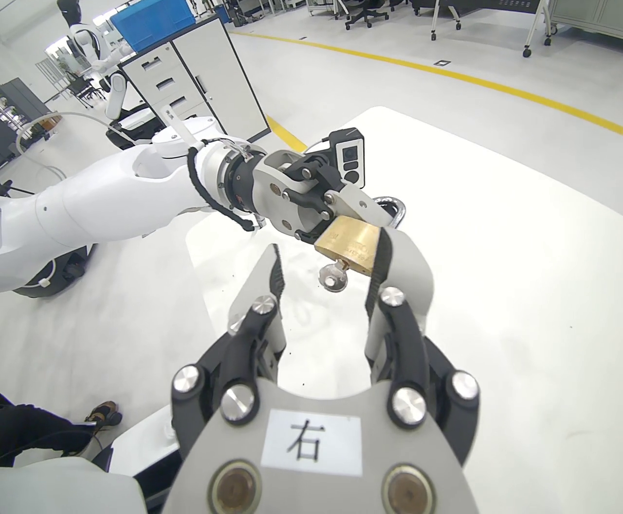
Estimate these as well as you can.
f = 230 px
Given the brass padlock at (348, 242) and the surface at (116, 306), return the one closer to the camera. Reply in plain English.
Between the brass padlock at (348, 242) and the surface at (116, 306), the one that comes first in depth is the brass padlock at (348, 242).

What is the distance between the camera and the surface at (137, 276)? [metres] Reply in plain English.
The surface at (137, 276) appears at a camera distance of 1.58m.

Give the depth of the surface at (138, 324) relative to the camera. [metres] Reply in plain English.
From the lens, the surface at (138, 324) is about 1.33m away.

